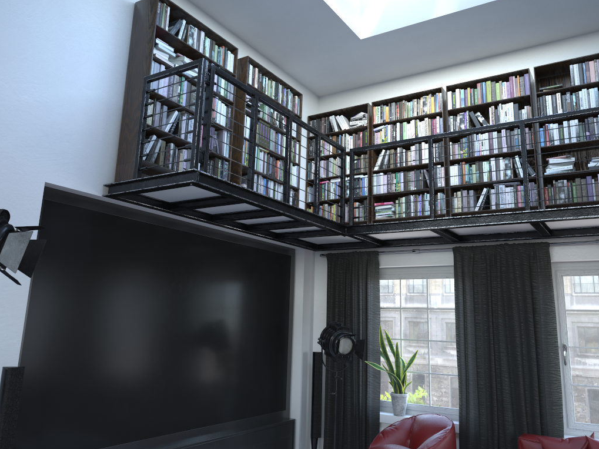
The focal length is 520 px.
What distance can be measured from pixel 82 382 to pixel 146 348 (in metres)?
0.62

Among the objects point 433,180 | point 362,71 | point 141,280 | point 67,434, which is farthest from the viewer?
point 362,71

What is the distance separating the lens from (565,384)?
4978 millimetres

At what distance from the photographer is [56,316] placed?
12.2 ft

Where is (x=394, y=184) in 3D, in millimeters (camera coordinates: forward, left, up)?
(5874, -1070, 449)

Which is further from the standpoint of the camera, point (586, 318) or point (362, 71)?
point (362, 71)

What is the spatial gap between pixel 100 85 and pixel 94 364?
2.13 metres

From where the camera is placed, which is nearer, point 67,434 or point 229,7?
point 67,434

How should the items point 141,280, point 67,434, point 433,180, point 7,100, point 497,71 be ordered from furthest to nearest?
point 497,71 > point 433,180 > point 141,280 > point 67,434 > point 7,100

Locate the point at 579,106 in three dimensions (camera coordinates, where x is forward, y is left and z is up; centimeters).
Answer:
(497, -270, 114)

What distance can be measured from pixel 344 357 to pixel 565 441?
6.68ft

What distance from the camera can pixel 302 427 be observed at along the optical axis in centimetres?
606

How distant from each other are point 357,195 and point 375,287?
1071 mm

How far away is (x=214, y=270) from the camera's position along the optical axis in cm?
516

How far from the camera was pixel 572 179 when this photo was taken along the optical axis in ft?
16.7

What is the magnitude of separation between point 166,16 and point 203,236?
2022 mm

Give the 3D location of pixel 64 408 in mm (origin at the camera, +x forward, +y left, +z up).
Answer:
(3743, 1660, -1303)

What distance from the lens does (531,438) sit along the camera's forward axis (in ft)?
15.3

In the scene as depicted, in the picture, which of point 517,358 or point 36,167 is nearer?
point 36,167

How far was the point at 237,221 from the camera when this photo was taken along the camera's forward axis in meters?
5.21

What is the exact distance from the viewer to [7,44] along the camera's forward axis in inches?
135

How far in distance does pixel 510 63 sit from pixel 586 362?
10.4 feet

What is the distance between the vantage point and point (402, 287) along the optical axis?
19.8 feet
